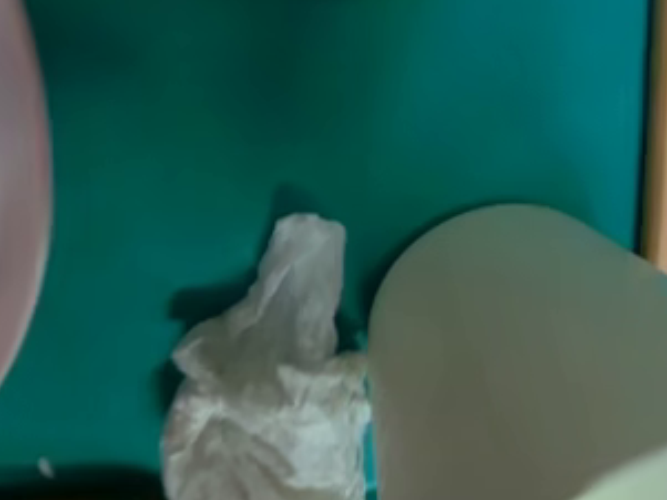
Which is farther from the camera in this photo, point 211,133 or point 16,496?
point 16,496

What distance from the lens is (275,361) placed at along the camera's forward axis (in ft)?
0.480

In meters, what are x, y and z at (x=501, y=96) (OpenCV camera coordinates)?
(0.033, -0.030, 0.143)

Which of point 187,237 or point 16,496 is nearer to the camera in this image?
point 187,237

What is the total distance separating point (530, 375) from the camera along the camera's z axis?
0.096 m

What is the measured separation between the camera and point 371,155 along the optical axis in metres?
0.144

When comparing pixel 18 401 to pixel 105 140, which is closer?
pixel 105 140

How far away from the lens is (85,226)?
0.143 metres

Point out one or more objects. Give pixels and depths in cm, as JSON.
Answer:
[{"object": "crumpled white tissue", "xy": [273, 434], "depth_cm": 14.9}]

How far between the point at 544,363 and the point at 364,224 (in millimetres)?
62

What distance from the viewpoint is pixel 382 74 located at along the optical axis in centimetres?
13.8

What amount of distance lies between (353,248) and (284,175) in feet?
0.071

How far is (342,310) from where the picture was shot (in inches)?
6.19

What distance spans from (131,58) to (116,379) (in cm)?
7.0

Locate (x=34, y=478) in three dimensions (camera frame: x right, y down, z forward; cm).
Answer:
(-7.1, 5.4, 16.8)

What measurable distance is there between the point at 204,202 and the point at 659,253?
0.327 ft

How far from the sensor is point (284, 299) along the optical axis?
0.146m

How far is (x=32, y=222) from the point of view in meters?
0.125
